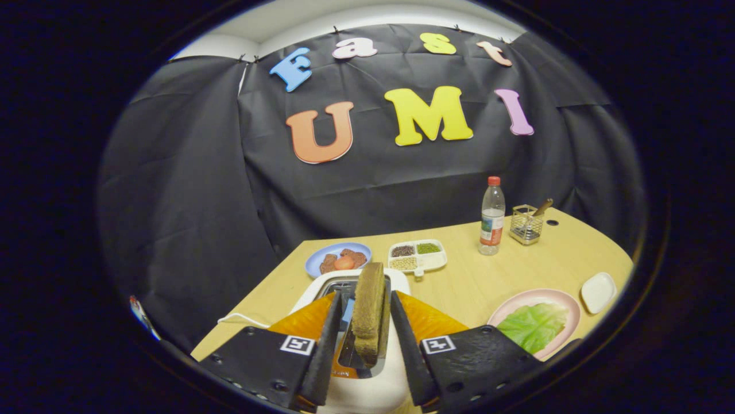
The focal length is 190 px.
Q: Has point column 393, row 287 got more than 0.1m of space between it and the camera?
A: Yep.
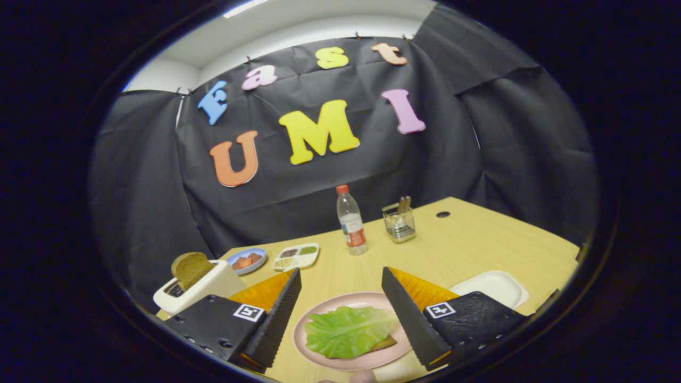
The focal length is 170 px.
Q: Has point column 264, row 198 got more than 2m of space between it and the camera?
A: Nope.
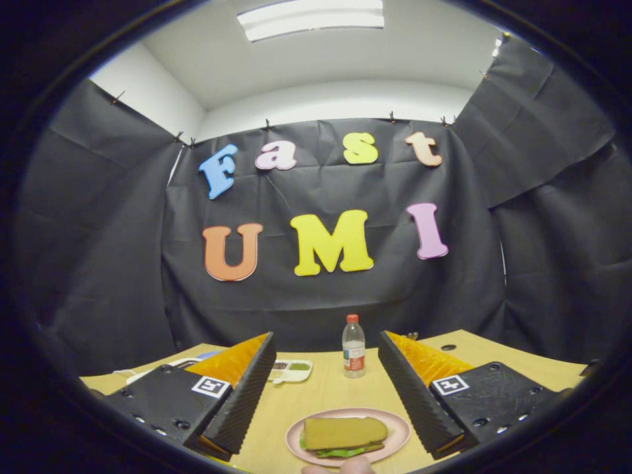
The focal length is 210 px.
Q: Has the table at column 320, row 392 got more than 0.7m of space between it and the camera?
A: Nope.
